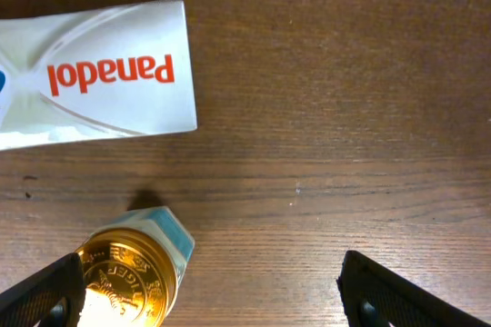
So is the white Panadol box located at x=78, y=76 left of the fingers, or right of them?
left

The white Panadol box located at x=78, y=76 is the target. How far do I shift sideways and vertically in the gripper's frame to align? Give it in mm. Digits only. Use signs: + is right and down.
(-52, -53)

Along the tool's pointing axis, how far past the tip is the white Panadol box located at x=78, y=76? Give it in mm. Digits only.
46

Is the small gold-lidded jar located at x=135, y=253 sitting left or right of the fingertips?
left

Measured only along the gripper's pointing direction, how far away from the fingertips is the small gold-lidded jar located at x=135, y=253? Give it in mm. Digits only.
5

